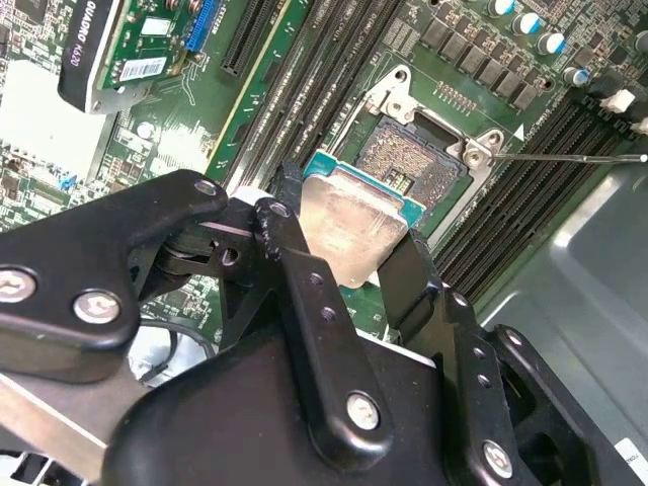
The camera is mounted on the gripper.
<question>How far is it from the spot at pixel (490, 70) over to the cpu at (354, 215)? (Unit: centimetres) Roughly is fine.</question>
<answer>10 centimetres</answer>
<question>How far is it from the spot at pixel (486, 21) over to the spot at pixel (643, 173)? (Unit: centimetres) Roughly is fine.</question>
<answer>11 centimetres</answer>
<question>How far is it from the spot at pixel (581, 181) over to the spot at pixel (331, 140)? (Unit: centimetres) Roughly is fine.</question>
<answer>13 centimetres</answer>
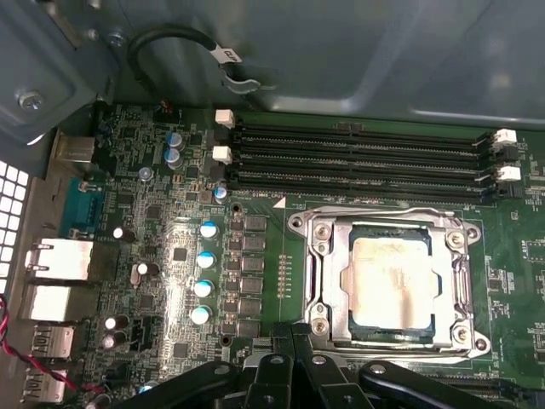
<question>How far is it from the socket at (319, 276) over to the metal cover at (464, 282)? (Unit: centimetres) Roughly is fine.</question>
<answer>7 centimetres</answer>
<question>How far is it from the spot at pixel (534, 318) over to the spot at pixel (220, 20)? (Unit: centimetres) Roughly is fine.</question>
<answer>21 centimetres</answer>
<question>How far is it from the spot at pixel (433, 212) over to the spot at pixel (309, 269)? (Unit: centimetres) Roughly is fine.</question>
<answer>7 centimetres</answer>
